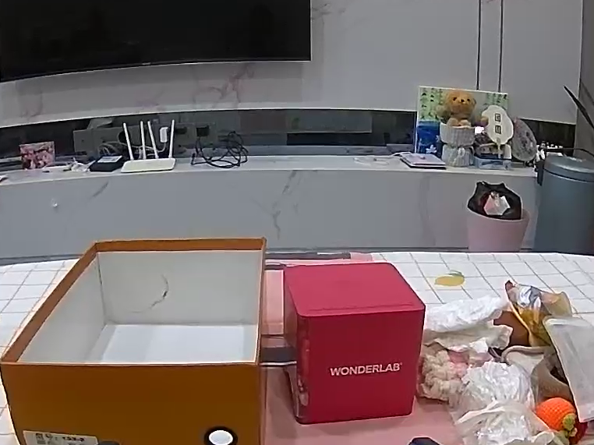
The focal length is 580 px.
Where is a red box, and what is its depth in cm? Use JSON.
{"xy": [350, 316], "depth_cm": 49.2}
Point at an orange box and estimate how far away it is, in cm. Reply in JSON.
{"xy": [160, 313], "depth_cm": 71.1}
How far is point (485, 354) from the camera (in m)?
0.553
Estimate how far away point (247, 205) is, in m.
2.027
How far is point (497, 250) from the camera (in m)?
1.743
